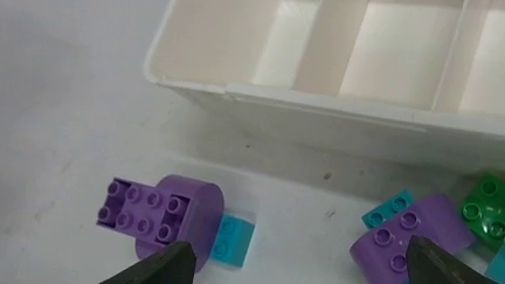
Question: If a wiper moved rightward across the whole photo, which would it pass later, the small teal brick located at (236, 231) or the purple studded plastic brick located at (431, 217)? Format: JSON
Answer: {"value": "the purple studded plastic brick"}

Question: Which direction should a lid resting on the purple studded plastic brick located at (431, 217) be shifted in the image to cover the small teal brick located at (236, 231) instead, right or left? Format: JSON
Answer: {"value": "left"}

